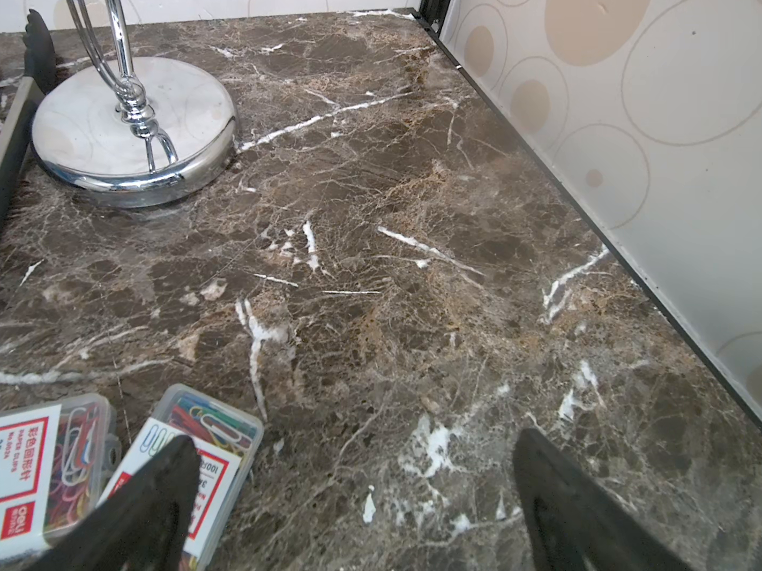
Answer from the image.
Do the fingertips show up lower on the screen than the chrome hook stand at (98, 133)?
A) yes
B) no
A) yes
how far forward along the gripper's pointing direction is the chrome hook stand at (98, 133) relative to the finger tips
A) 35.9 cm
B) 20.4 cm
B) 20.4 cm
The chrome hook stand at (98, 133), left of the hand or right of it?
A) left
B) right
A) left
